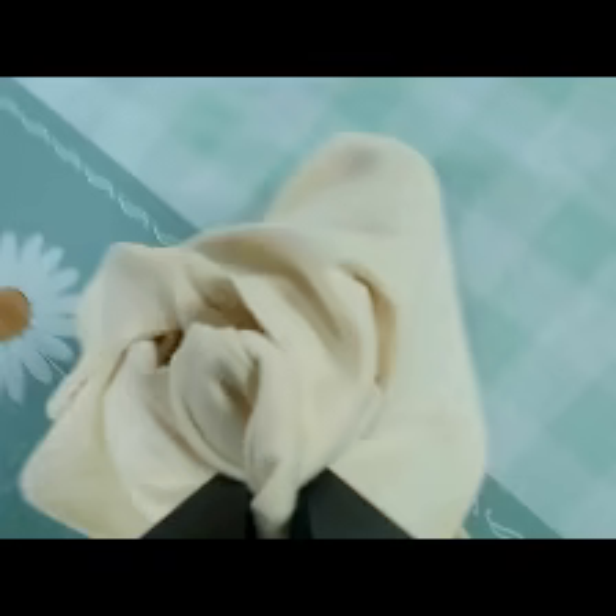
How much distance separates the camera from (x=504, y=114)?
390mm

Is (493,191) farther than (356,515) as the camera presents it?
Yes

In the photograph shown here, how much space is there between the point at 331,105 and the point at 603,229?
0.588 ft

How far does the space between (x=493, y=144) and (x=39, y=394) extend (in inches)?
12.77

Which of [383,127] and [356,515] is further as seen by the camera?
[383,127]

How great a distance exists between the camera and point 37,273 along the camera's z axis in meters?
0.410

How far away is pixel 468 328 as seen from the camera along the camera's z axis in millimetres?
377

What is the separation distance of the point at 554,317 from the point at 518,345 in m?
0.026

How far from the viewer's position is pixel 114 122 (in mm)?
421

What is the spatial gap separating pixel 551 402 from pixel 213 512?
0.930 feet

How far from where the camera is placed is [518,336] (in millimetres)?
373

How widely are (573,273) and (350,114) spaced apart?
0.166 metres

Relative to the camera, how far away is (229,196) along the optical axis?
0.402 m

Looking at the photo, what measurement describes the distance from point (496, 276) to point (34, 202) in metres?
0.297

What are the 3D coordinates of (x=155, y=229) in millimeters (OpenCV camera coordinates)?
(-71, -71, 399)

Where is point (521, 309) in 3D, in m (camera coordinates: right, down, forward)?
(0.150, -0.020, 0.374)

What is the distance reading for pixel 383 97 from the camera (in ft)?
1.293

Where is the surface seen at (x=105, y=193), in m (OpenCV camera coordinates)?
(-0.104, -0.096, 0.407)

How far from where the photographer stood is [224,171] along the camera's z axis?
404 mm

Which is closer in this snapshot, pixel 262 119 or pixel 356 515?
pixel 356 515

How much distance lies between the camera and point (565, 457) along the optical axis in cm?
36.1
